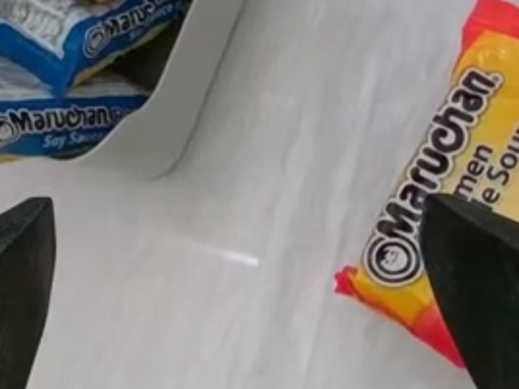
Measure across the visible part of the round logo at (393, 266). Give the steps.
Physical size: about 1.9 cm
Opposite edges: (393, 237), (393, 285)
Apparent size = 285 - 237 = 48 px
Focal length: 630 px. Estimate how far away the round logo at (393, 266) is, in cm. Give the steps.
Depth = focal length * physical size / apparent size = 630 * 1.9 / 48 = 24.9 cm
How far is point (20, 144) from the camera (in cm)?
25.3
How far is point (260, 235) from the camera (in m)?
0.307
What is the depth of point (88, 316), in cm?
33.2
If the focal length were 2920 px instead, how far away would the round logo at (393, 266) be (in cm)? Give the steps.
Depth = focal length * physical size / apparent size = 2920 * 1.9 / 48 = 115.6 cm
